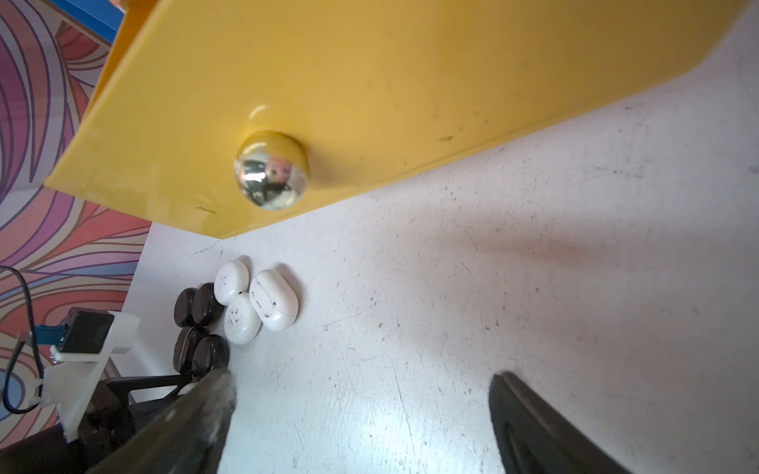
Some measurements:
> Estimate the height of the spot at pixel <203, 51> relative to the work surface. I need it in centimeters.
Its height is 17.1 cm.
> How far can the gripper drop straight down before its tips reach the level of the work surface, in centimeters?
The drop is 9.6 cm.
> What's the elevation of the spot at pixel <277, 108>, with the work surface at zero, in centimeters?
It's 15.3 cm up.
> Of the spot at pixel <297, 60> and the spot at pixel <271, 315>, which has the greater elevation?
It's the spot at pixel <297, 60>.
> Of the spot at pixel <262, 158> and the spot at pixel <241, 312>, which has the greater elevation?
It's the spot at pixel <262, 158>.
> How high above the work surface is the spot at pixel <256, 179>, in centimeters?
Its height is 15.0 cm.
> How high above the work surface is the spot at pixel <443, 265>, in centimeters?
Its height is 0.0 cm.
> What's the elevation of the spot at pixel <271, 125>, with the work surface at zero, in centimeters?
It's 15.0 cm up.
